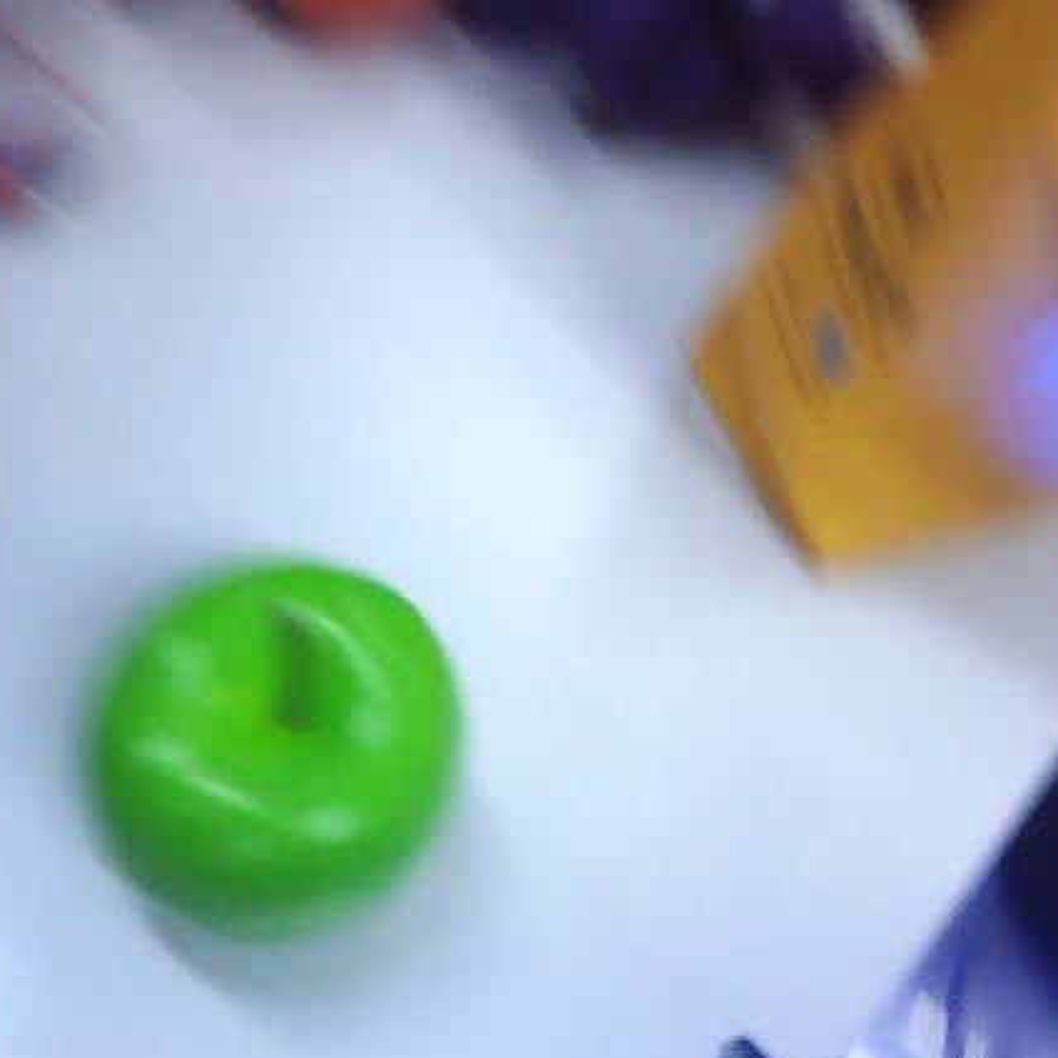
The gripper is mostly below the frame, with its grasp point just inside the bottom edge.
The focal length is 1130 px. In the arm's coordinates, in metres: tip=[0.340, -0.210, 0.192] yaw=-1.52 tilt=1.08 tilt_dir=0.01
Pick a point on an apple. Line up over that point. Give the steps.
Apple: pixel (280, 750)
Spot straight below the gripper: below the picture
Error right in the picture ≈ -0.004 m
Error up in the picture ≈ 0.072 m
Picture right, in the arm's axes = (cos(yaw), sin(yaw)) = (cos(-1.52), sin(-1.52)) = (0.051, -0.999)
Picture up, in the arm's axes = (-sin(yaw), cos(yaw)) = (0.999, 0.051)
Move = error right · picture right + error up · picture up = -0.004 · (0.051, -0.999) + 0.072 · (0.999, 0.051) = (0.072, 0.008) m
Target = tip + move = (0.340, -0.210) + (0.072, 0.008) = (0.412, -0.202) m
Length of the move = √(0.072² + 0.008²) = 0.072 m
Lined up to begin with (within 0.02 m)? 0.072 ≥ 0.02, so no
